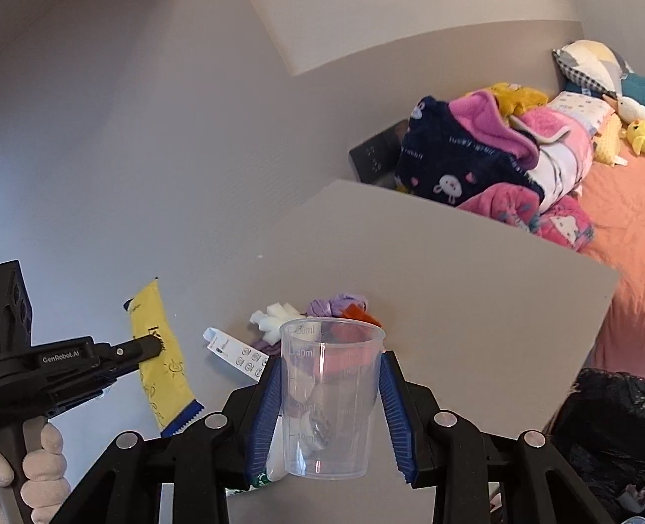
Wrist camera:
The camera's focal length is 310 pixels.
The camera sees pixel (134, 351) at a depth of 19 cm.
The vector from pixel (136, 402) to pixel (134, 351) has a length of 24 cm.
Pixel (448, 362) lies at a distance from pixel (446, 272) of about 10 cm.
The distance from the camera to pixel (214, 408) is 29 cm.
As far as I can tell, pixel (345, 505) is 17 cm from the camera.
From the camera's viewpoint, the closer of pixel (446, 272) and pixel (136, 402) is pixel (446, 272).
Of the two, pixel (448, 362) and pixel (96, 337), the farther is pixel (96, 337).
